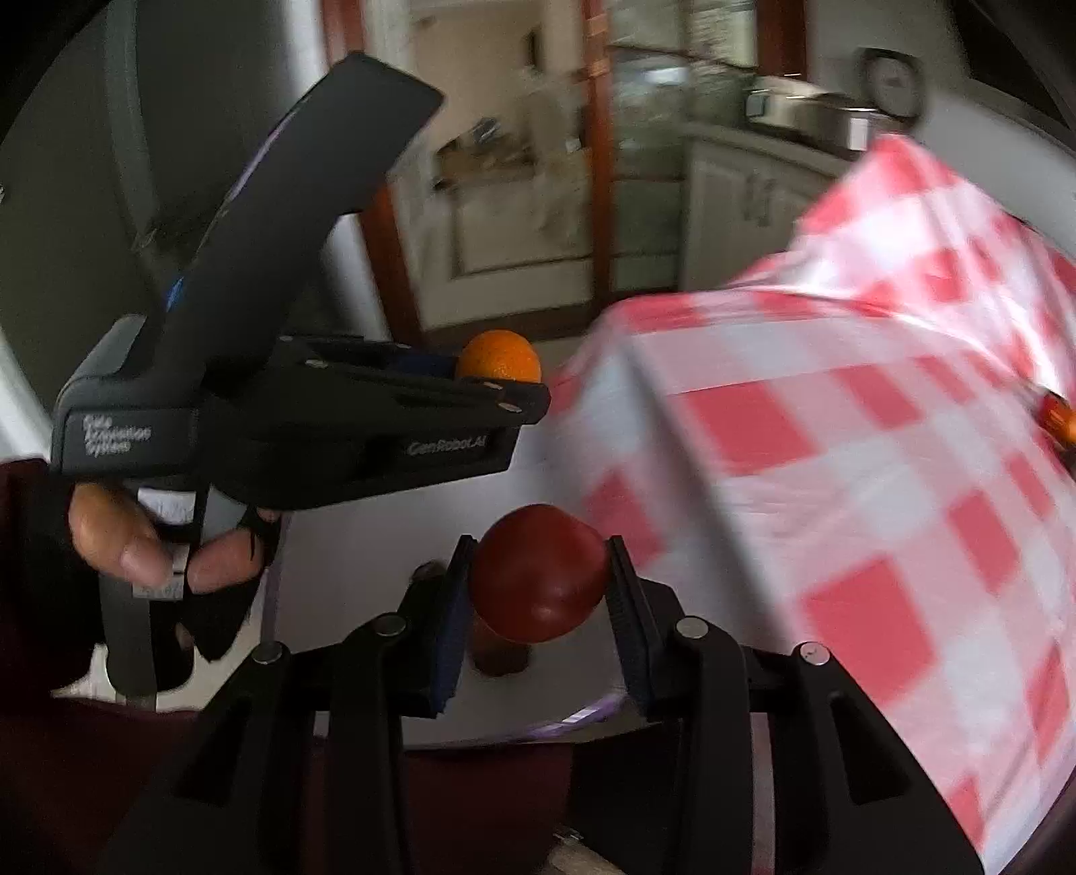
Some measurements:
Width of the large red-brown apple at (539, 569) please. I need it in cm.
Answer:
3.6 centimetres
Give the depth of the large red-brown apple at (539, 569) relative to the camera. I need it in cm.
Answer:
10.2 centimetres
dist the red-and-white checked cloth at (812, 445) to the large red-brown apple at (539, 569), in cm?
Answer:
15.1 centimetres
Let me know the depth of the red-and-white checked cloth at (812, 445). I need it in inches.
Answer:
6.6 inches
